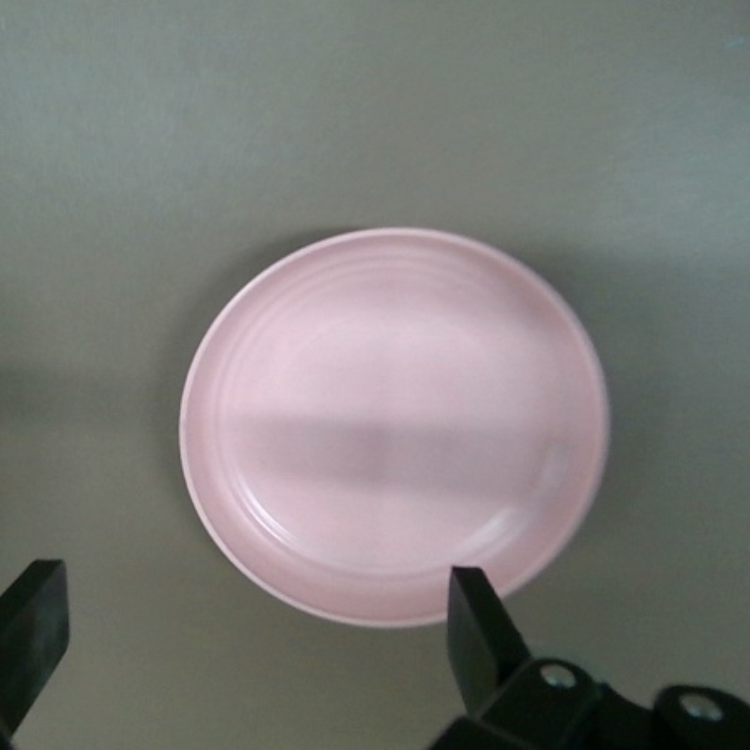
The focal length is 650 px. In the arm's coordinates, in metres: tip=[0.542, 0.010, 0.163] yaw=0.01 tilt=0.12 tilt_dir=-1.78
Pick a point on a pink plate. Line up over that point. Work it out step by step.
Pink plate: pixel (396, 415)
Going straight down, the gripper lands at: (287, 415)
Gap right in the picture ≈ 0.053 m
Gap up in the picture ≈ -0.001 m
Picture right, in the arm's axes = (cos(yaw), sin(yaw)) = (cos(0.01), sin(0.01)) = (1.000, 0.010)
Picture up, in the arm's axes = (-sin(yaw), cos(yaw)) = (-0.010, 1.000)
Move = gap right * picture right + gap up * picture up = 0.053 * (1.000, 0.010) + (-0.001) * (-0.010, 1.000) = (0.053, 0.000) m
Target = tip + move = (0.542, 0.010) + (0.053, 0.000) = (0.595, 0.010) m
Length of the move = sqrt(0.053^2 + 0.000^2) = 0.053 m
Lined up before moving (within 0.02 m)? 0.053 >= 0.02, so no
